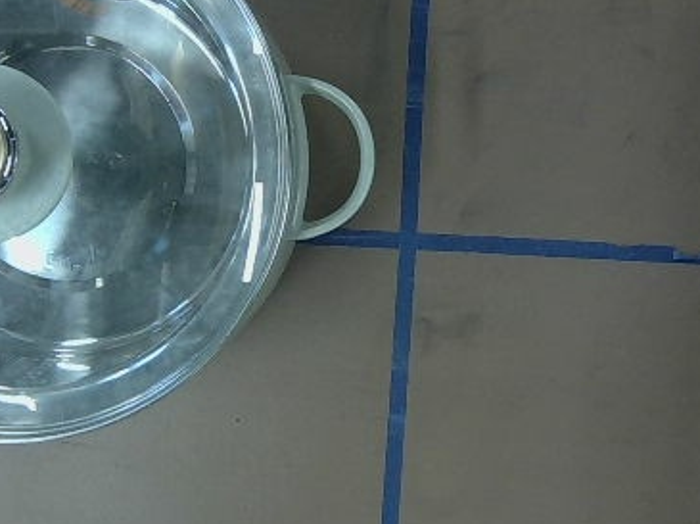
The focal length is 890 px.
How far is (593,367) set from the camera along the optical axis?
522mm

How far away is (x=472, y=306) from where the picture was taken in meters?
0.52

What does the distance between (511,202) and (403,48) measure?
0.11m

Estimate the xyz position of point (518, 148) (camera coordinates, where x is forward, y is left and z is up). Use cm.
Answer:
(50.9, -9.7, 6.5)

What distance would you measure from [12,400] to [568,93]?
1.103 feet

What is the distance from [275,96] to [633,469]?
31.5cm

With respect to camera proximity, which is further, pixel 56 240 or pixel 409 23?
pixel 409 23

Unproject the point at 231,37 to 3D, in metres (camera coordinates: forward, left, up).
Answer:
(0.375, 0.051, 0.096)

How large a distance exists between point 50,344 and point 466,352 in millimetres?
231

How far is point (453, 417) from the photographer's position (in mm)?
523

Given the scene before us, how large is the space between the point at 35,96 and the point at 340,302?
0.754 feet

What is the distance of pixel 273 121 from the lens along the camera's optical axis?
1.245ft

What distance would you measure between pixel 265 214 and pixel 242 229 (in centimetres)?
1.4

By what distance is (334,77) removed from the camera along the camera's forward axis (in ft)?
1.65

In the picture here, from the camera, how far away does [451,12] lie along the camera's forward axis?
500 mm

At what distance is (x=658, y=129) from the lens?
20.02 inches

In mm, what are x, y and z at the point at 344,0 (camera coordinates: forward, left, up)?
(499, 3, 149)

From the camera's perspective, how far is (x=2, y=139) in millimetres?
312

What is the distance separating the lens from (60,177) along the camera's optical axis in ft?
1.12

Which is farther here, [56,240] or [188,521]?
[188,521]
